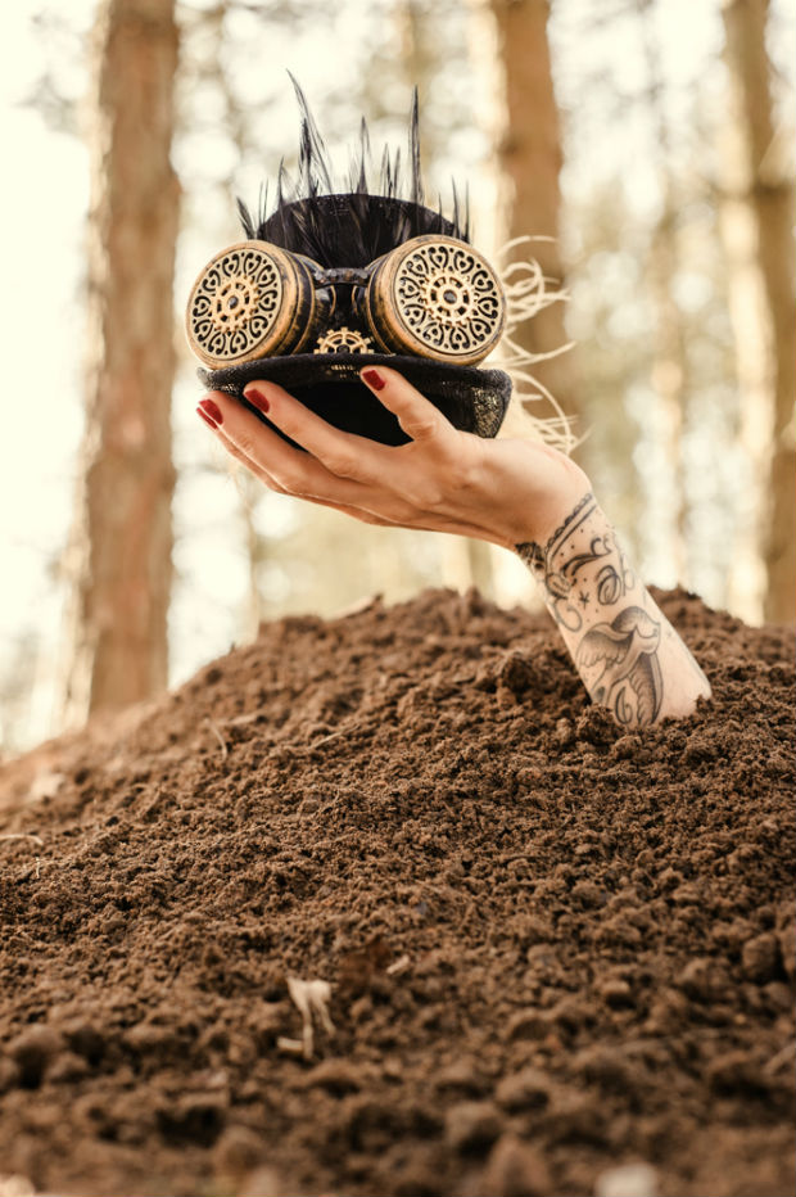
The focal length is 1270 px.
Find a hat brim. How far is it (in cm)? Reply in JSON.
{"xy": [360, 402], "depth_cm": 60.3}
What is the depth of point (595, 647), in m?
0.653
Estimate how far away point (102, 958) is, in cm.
52.7
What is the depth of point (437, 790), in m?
0.594
